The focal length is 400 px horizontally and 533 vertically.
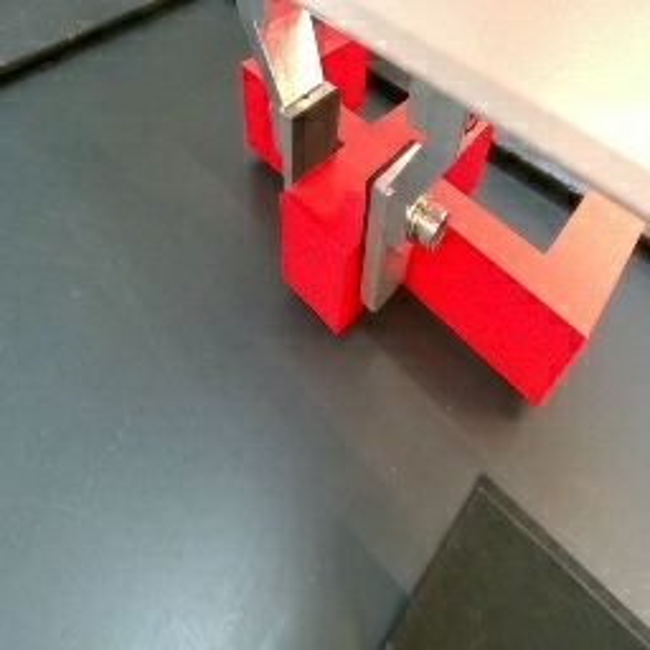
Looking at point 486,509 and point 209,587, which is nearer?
point 486,509

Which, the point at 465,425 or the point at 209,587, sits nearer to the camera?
the point at 209,587

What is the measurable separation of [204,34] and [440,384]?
22.9 cm

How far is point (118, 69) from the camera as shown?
0.23m

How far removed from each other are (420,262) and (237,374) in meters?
0.08

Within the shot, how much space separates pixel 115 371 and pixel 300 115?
9.3 centimetres

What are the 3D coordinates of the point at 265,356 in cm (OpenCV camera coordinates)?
(-1.9, 0.8, 14.6)

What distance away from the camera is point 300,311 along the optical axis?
15.7cm

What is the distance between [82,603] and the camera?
105 mm

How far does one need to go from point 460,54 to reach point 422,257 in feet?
0.29

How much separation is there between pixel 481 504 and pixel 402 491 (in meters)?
0.04

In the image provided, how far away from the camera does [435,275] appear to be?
0.15m

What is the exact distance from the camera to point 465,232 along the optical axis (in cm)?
14.0

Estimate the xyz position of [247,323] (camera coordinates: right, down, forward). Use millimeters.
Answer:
(-27, -1, 152)

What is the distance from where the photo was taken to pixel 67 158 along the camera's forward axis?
0.19 metres

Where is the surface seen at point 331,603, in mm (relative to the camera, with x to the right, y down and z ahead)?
(4, 57, 110)

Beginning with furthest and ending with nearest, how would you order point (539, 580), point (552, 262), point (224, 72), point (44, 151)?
point (224, 72) → point (44, 151) → point (552, 262) → point (539, 580)

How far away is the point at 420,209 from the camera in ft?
0.40

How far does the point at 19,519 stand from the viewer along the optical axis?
114 mm

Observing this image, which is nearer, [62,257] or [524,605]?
[524,605]

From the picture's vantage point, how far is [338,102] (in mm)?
146

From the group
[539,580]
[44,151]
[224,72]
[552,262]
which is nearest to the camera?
[539,580]
